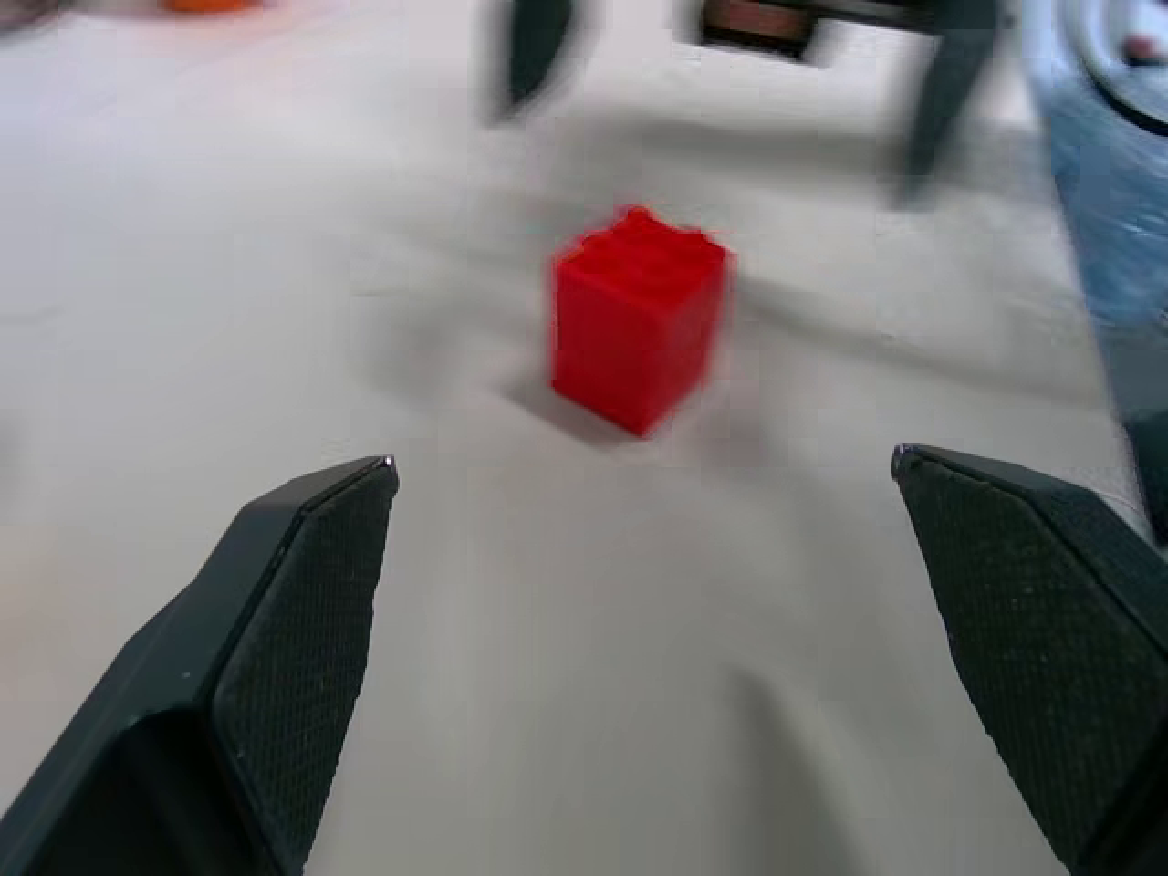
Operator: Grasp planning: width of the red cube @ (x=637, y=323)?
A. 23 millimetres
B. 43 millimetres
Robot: B
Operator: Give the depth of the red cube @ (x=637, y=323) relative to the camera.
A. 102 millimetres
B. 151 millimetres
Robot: B
